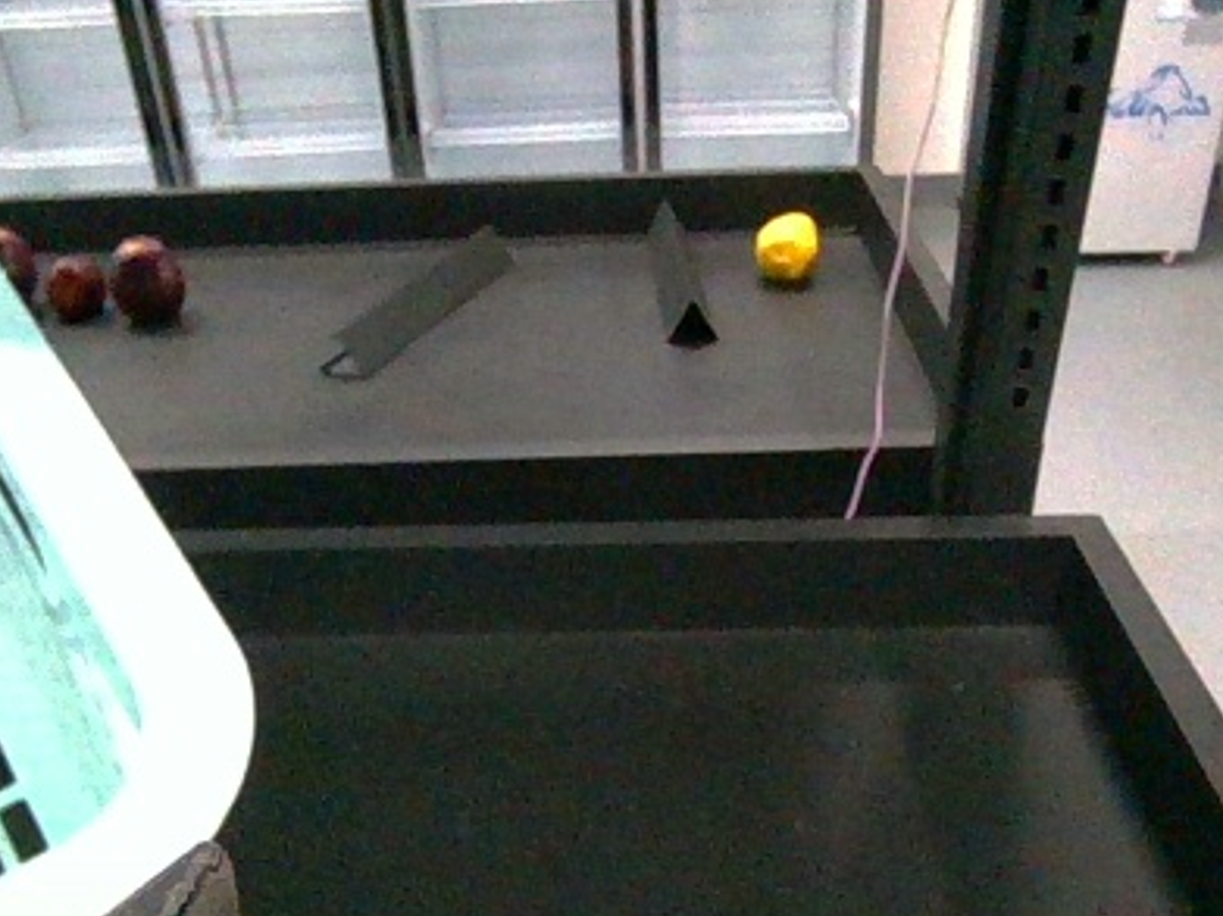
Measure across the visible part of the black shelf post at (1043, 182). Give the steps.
Real span ≈ 6.5 cm
Opposite edges: (975, 169), (1088, 191)
Apparent span = √((1088 - 975)² + (191 - 169)²) = 115 px
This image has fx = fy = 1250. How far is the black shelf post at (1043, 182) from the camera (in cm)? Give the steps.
Distance from the camera = focal length × real span / apparent span = 1250 × 6.5 / 115 = 70.7 cm
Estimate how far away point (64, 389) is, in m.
0.231
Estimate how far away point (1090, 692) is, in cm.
74.7
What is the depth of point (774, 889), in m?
0.633
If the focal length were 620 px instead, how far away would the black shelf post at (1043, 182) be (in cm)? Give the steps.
Distance from the camera = focal length × real span / apparent span = 620 × 6.5 / 115 = 35.0 cm
